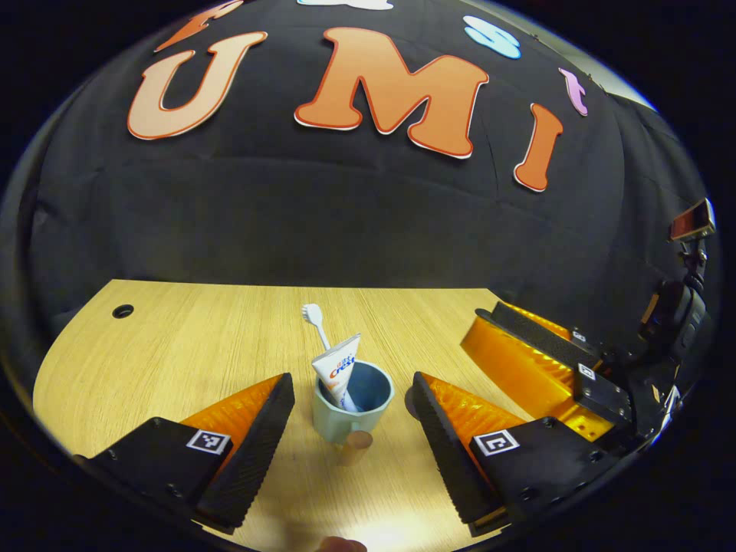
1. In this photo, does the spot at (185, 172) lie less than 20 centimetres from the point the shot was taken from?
No.
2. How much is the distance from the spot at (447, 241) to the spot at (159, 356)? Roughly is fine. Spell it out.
Sixty-eight centimetres.
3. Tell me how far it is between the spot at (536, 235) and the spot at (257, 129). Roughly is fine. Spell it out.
Eighty centimetres.
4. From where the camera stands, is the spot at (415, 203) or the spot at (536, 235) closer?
The spot at (415, 203).
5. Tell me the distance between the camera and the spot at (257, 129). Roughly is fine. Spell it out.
Thirty-five centimetres.
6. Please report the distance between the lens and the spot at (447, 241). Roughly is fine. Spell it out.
Fifty-nine centimetres.
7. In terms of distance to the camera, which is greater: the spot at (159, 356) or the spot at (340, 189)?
The spot at (340, 189).
